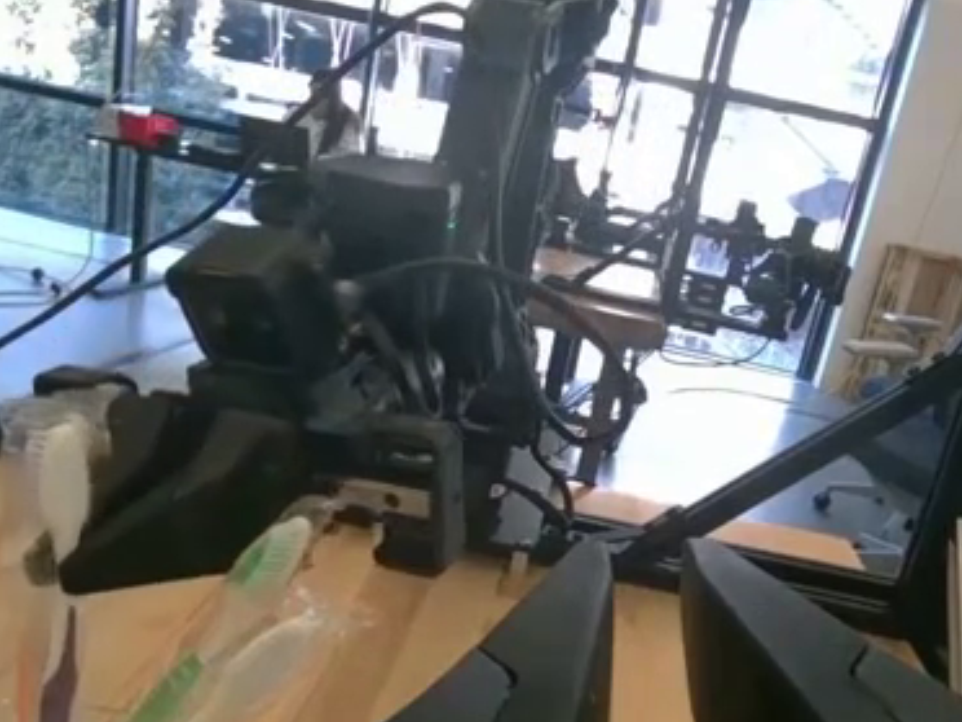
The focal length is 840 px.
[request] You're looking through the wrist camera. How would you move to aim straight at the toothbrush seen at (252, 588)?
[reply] left: 11.1 centimetres, down: 8.3 centimetres
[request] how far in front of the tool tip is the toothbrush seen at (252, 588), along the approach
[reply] around 12.8 centimetres
